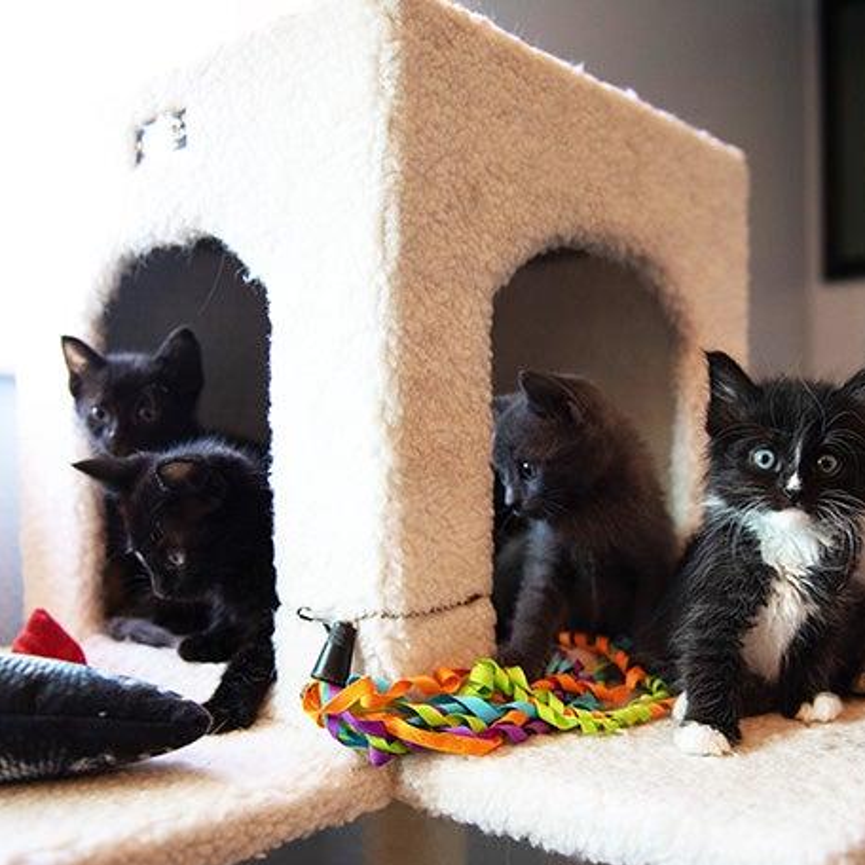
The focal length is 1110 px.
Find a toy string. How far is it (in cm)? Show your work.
Position in the image: (488, 704)
Edges: (313, 719), (662, 685)
Size in pixels = √((662 - 313)² + (719 - 685)²) = 351 px
Physical size ≈ 19.5 cm
Distance = focal length · physical size / size in pixels = 1110 · 19.5 / 351 = 61.7 cm
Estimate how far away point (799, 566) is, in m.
0.652
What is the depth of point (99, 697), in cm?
53.3
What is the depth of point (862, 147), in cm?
169.5
